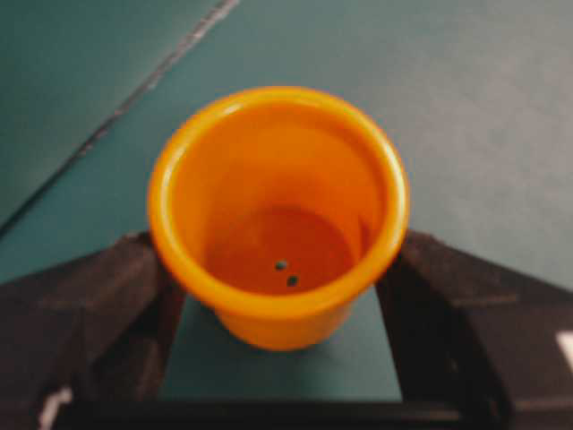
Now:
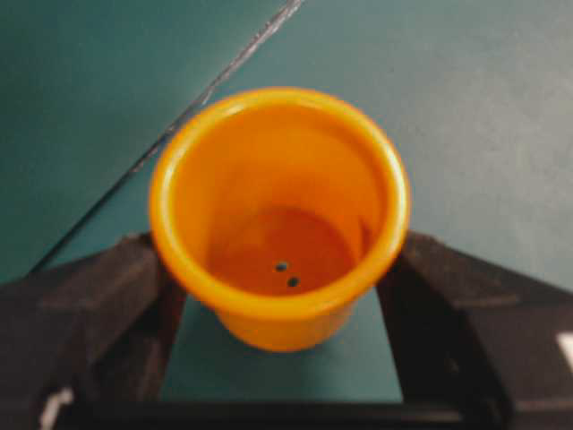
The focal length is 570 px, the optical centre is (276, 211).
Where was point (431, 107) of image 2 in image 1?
[377, 91]
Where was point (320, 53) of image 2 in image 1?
[268, 39]
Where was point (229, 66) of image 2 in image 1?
[175, 52]
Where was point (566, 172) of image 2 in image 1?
[509, 152]
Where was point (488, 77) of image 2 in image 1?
[434, 61]
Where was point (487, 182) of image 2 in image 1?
[431, 162]
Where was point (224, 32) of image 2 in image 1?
[170, 18]
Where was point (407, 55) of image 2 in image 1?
[355, 41]
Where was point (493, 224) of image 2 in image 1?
[436, 203]
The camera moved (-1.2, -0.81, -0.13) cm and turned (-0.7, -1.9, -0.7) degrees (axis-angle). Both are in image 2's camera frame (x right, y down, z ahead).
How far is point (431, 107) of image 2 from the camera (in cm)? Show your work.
Match in image 1: (377, 91)
Lens distortion: small
With the camera's turn undone = (377, 91) rotated by (0.7, 1.9, 0.7) degrees = (398, 84)
Disparity in x = 398 − 431 = -33 px
Pixels from centre = 398 − 276 = 122 px
Depth = (focal length × move right − pixels from centre × move ahead) ÷ disparity = (570 × (-1.2) − 122 × (-0.13)) ÷ (-33) = (-684 − (-15.86)) ÷ (-33) = -668.14 ÷ (-33) = 20.2 cm
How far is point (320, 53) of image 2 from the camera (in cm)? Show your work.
Match in image 1: (268, 39)
Lens distortion: small
With the camera's turn undone = (268, 39) rotated by (0.7, 1.9, 0.7) degrees = (289, 31)
Disparity in x = 289 − 320 = -31 px
Pixels from centre = 289 − 276 = 13 px
Depth = (focal length × move right − pixels from centre × move ahead) ÷ disparity = (570 × (-1.2) − 13 × (-0.13)) ÷ (-31) = (-684 − (-1.69)) ÷ (-31) = -682.31 ÷ (-31) = 22.0 cm
